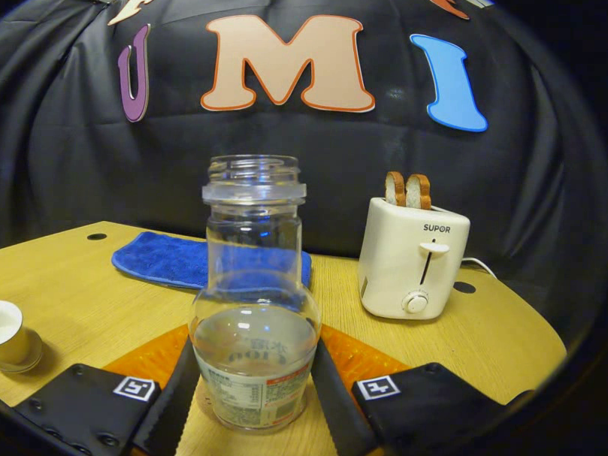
distance from camera to the surface at column 343, row 294 - 38 centimetres.
far object the surface at column 297, row 143 vs the surface at column 95, row 164 - The surface at column 95, row 164.
the surface at column 291, row 58 minus the surface at column 238, row 343 depth - 31 centimetres.
d(the surface at column 297, row 143, the surface at column 343, row 294) - 34 centimetres.
lens-to-surface at column 127, row 245 distance - 38 centimetres.
the surface at column 142, row 360 distance to camera - 8 centimetres.
